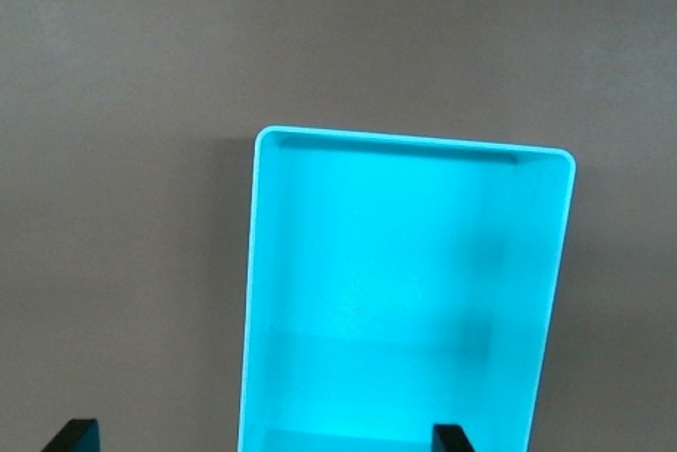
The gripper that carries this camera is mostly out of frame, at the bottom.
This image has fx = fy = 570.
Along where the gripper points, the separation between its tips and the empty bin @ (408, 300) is 37.6 cm.
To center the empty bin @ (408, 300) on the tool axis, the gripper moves 11.0 cm right and 5.3 cm down.
